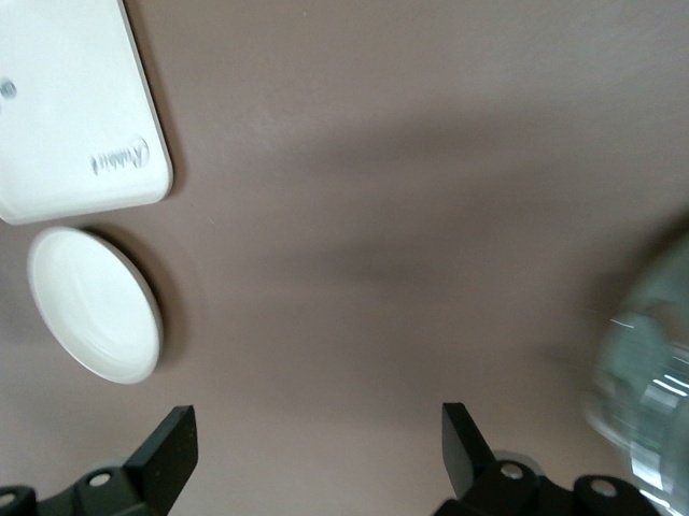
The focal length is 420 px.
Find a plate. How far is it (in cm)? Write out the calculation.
Location: (94, 300)
Edges: (33, 240), (155, 363)
Size in pixels = sqrt((155 - 33)**2 + (363 - 240)**2) = 173 px
True size ~ 20.2 cm
Depth = focal length * true size / size in pixels = 420 * 20.2 / 173 = 49.0 cm
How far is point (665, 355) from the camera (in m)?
0.236
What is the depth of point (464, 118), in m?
0.288
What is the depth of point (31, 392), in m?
0.681
